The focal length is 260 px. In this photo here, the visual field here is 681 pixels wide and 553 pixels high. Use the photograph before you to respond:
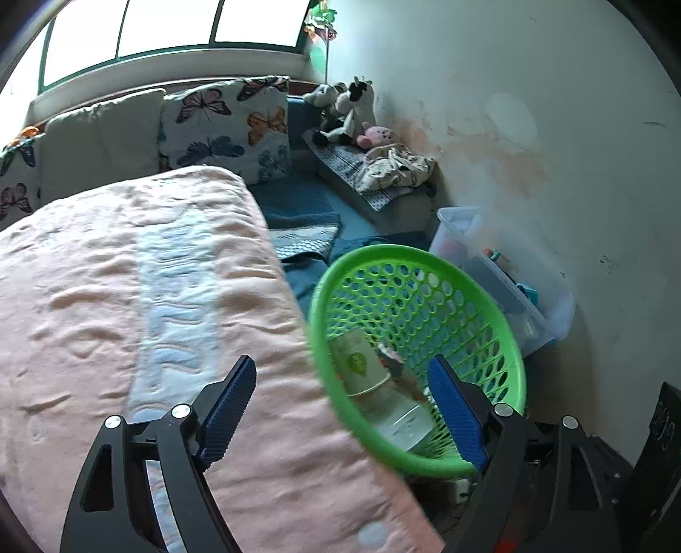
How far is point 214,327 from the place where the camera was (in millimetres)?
203

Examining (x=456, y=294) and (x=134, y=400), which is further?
(x=456, y=294)

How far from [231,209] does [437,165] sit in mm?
859

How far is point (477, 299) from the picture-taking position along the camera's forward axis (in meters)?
0.327

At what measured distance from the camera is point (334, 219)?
2.957 feet

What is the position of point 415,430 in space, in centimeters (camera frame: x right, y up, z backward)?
(7.7, -14.3, -23.0)

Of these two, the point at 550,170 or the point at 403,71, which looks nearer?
the point at 550,170

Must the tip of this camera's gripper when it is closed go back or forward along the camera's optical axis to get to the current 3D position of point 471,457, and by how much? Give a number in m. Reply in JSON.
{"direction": "back", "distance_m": 0.065}

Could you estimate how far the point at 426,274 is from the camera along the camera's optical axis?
0.344 meters

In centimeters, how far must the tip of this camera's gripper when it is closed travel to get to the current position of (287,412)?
7.7

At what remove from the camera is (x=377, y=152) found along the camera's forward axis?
0.911 meters

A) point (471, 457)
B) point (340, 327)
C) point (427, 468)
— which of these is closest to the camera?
point (471, 457)

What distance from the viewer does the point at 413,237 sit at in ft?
3.154

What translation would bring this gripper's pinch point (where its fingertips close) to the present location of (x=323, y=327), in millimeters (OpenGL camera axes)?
(-13, 3, -87)

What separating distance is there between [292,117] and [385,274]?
108.3 cm

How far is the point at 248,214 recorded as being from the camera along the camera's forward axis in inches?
13.08

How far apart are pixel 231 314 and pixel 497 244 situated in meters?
0.856

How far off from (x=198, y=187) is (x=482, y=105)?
90.5 cm

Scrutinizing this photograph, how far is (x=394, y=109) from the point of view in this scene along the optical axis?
0.953 m

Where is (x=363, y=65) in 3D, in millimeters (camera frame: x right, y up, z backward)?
(119, 1139, -967)

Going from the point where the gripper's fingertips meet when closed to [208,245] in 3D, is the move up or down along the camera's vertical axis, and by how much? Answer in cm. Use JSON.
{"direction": "up", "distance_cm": 8.4}

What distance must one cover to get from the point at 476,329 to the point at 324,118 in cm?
121.5

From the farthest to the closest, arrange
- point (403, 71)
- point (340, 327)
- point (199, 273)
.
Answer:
point (403, 71), point (340, 327), point (199, 273)

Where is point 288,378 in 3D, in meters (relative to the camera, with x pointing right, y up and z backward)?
(-0.039, -0.067, -0.189)

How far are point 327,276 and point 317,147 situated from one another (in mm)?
1062

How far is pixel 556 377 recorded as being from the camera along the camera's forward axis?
2.050 ft
